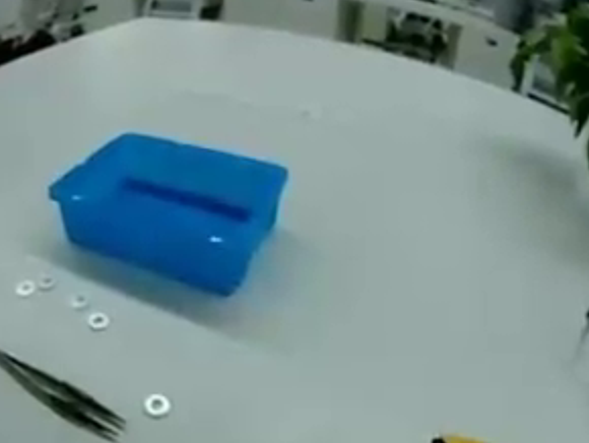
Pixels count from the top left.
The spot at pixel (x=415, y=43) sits 430 cm from the camera.
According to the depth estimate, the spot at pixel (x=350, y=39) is 301 cm from the camera.
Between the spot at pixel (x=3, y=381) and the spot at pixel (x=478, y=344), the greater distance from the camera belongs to the spot at pixel (x=478, y=344).
